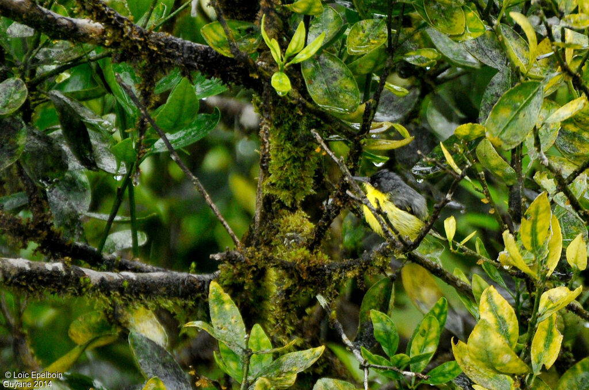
<question>Which of these is closer to the viewer: the point at 535,231 or the thin twig near 179,161? Return JSON.</question>
<answer>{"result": "point at 535,231"}</answer>
<question>Can you see whether the point at 84,35 or the point at 249,6 is farther from the camera? Return JSON.</question>
<answer>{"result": "point at 249,6"}</answer>
<question>Tell me how far into the scene the green leaf near 73,128 sits, measured from the camera. In millimetres, please. No need to be exact. Return JSON.</question>
<answer>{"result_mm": 700}</answer>
<question>Depth to the point at 387,327, please. In millimetres, please. No need to be exact. Return JSON.</question>
<answer>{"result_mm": 615}</answer>
<question>distance between the thin twig near 179,161 and the green leaf near 73,128 in millimetres? No need to be exact. Return JSON.</question>
<answer>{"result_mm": 135}</answer>
